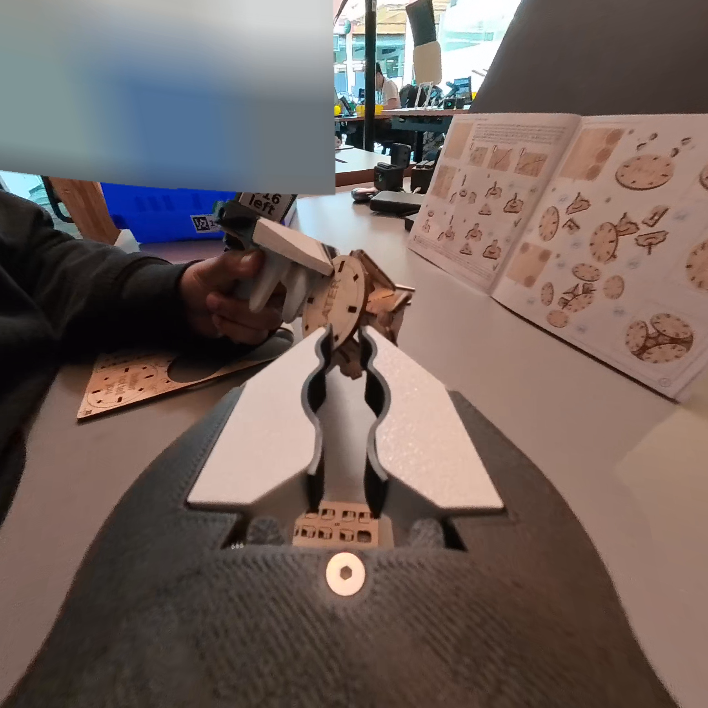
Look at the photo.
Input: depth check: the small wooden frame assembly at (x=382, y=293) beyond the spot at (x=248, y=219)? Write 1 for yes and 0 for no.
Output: 0
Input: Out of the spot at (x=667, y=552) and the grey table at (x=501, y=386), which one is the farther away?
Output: grey table at (x=501, y=386)
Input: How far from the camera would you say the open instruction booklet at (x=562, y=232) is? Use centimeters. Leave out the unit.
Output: 29.2
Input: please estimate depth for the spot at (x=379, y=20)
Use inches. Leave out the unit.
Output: 182.1
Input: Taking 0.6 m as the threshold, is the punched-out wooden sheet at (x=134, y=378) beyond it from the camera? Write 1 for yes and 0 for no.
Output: 0
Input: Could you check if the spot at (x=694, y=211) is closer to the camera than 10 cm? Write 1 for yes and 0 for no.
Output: 0
